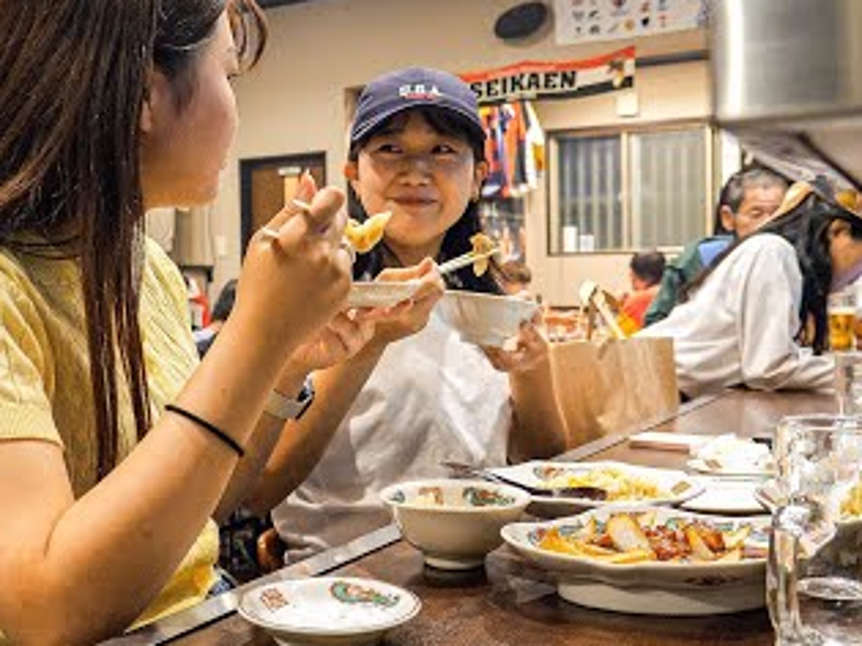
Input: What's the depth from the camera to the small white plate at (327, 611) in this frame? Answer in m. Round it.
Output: 1.00 metres
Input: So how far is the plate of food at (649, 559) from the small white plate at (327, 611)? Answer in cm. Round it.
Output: 24 centimetres
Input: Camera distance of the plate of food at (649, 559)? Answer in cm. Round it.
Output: 102 centimetres
